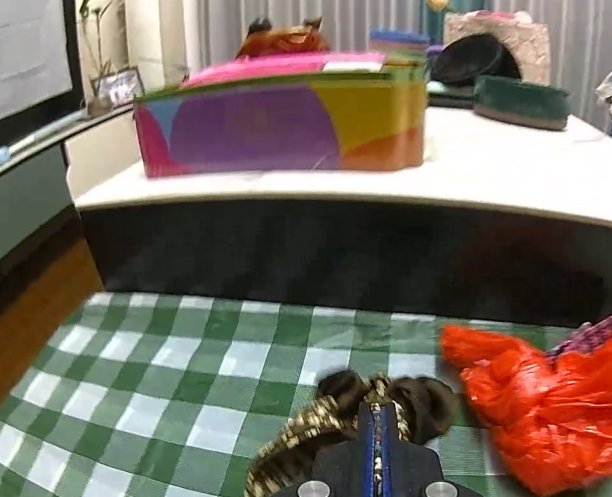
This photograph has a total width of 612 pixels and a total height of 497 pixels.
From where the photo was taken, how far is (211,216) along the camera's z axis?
0.936ft

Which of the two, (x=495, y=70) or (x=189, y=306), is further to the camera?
(x=495, y=70)

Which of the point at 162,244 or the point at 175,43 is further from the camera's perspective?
the point at 175,43

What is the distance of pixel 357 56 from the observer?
0.351m

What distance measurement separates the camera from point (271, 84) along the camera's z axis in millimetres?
262

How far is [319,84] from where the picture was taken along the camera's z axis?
25.3cm

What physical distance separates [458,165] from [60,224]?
1.665m

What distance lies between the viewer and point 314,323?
0.285 meters

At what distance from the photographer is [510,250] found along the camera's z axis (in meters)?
0.232

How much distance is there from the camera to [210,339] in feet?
0.940

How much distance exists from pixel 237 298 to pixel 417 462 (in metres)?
0.249

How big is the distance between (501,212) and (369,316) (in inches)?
4.73

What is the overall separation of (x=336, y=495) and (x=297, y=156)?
24.3 centimetres

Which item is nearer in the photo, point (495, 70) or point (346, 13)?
point (495, 70)

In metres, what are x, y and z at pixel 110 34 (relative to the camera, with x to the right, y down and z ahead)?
(-0.951, -1.024, 1.485)

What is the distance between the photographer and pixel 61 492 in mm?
177

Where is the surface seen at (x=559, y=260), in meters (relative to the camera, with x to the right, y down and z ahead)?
(0.167, 0.003, 0.223)

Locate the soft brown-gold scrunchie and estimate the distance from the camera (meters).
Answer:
[313, 435], 0.125 meters
